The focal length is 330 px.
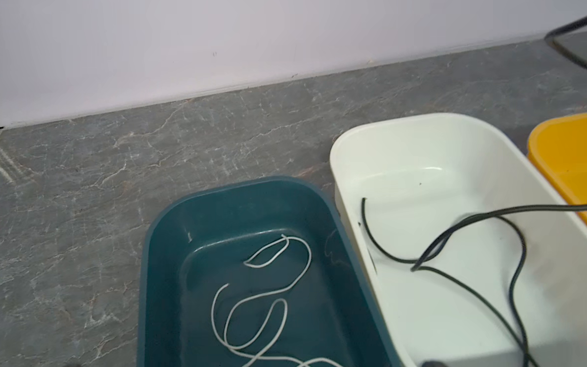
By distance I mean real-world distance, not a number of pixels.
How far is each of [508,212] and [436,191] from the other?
0.07 metres

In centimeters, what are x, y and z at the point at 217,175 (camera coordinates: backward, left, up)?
(-40.5, 9.6, 0.9)

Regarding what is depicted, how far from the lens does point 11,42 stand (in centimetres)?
42.4

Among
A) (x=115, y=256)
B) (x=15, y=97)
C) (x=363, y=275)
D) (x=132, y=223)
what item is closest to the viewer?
(x=363, y=275)

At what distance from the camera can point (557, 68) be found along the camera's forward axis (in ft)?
1.74

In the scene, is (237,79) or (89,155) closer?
(89,155)

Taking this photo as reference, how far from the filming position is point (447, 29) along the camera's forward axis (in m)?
0.57

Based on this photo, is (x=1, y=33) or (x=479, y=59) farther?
(x=479, y=59)

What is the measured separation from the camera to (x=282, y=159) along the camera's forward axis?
1.380 ft

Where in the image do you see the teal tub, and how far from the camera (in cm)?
(160,314), 25.4 cm

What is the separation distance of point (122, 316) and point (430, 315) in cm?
27.5

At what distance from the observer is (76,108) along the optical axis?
1.645 feet

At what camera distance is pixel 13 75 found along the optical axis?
452 mm

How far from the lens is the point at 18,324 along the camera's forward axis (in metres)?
0.28

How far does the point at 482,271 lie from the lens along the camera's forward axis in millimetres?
323

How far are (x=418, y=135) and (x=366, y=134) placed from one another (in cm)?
5.7

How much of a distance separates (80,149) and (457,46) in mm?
602

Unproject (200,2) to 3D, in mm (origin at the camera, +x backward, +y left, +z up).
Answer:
(-458, 133, 234)
